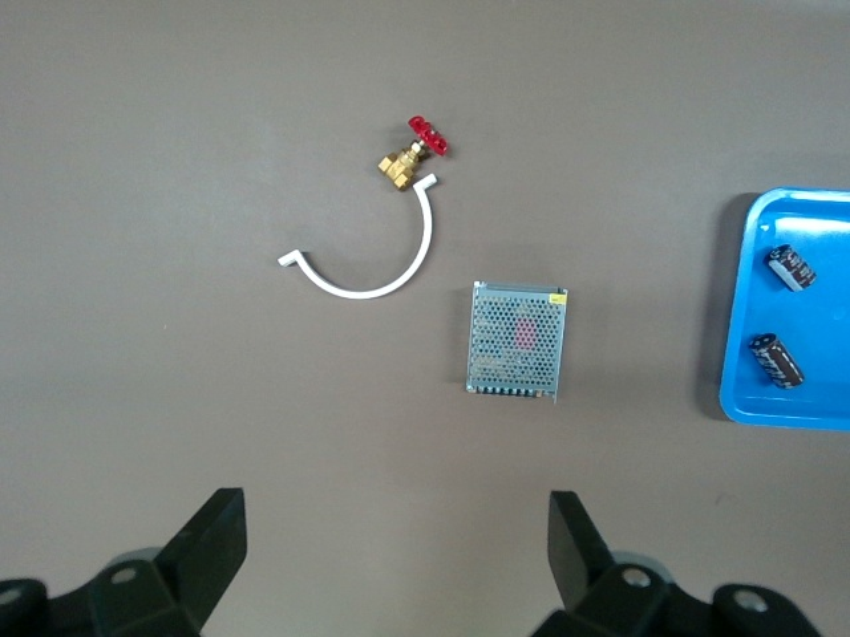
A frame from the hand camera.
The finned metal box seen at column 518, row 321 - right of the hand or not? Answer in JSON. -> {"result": true}
